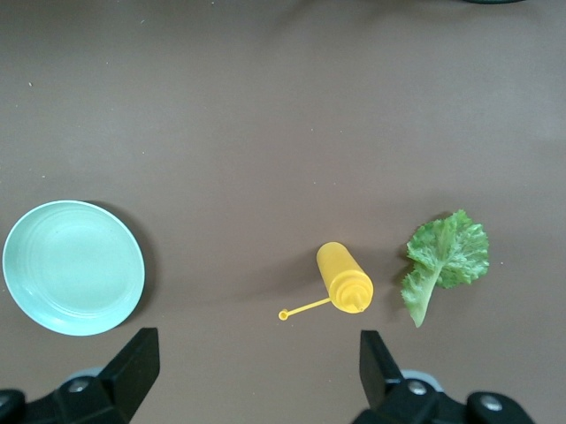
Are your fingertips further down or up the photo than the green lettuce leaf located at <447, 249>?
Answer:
Down.
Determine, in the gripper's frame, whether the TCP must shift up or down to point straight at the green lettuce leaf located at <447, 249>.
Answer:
Down.
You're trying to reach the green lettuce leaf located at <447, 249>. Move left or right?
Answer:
Right.
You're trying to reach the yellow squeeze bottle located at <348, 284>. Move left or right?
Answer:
Right.
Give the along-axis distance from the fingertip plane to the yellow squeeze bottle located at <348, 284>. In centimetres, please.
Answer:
Approx. 19.5 centimetres.
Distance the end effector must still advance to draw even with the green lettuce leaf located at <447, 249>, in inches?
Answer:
Approx. 12.6 inches.
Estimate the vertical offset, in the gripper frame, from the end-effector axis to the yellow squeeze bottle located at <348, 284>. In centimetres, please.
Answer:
Down: 3.8 centimetres.
